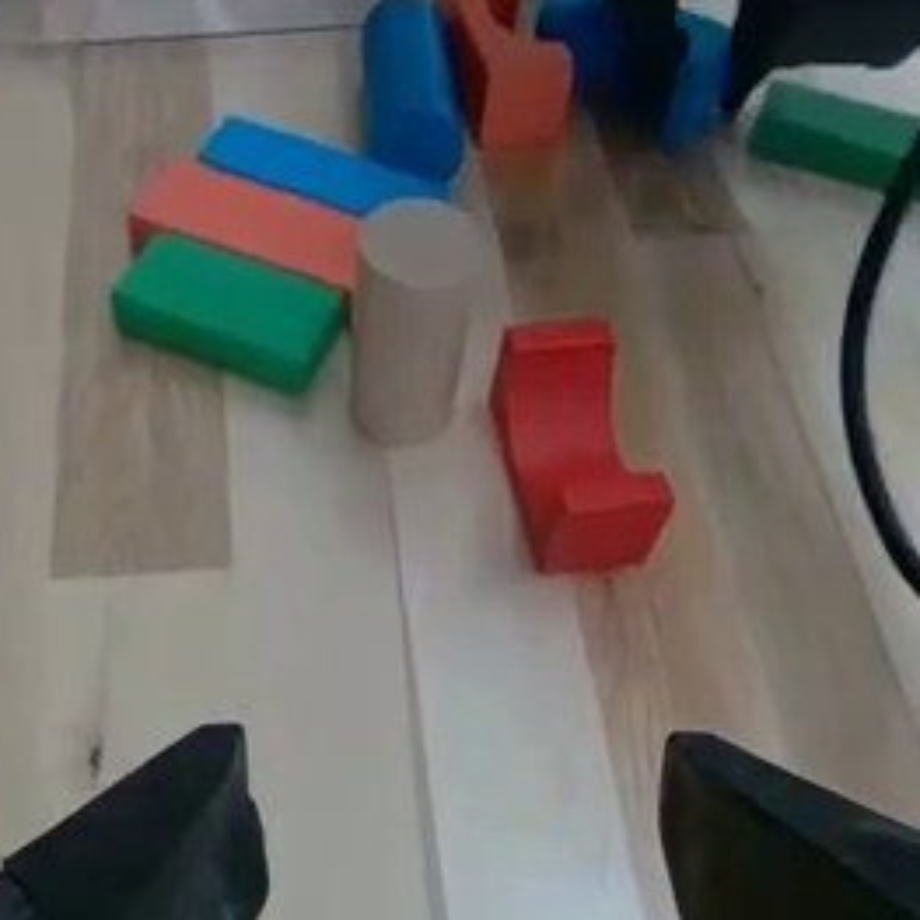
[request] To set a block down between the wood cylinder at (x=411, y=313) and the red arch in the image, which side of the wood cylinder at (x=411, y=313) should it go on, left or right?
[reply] right
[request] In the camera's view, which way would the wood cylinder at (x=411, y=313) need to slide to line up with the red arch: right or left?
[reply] right
